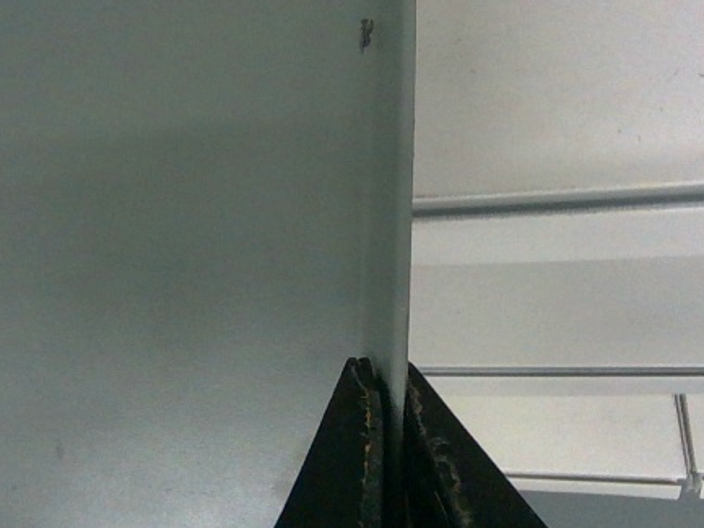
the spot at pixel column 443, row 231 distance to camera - 27.3 centimetres.
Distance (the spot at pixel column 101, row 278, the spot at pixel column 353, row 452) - 6.8 centimetres.
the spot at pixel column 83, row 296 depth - 12.1 centimetres.
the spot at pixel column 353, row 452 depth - 7.8 centimetres.
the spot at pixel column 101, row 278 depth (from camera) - 12.1 centimetres.
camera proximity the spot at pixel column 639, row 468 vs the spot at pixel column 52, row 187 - The spot at pixel column 52, row 187.
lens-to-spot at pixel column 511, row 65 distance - 28.6 centimetres.
